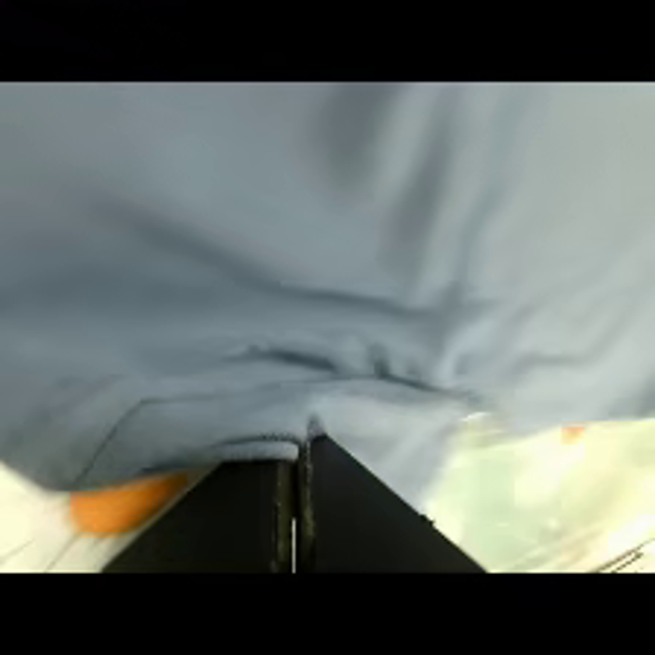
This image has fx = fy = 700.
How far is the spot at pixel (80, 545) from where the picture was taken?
20.0 centimetres, roughly.
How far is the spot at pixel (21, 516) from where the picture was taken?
18.3 centimetres, roughly.
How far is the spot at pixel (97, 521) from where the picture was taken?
20.1 centimetres, roughly.
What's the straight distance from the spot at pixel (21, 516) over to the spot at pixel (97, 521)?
Looks like 2.4 centimetres.
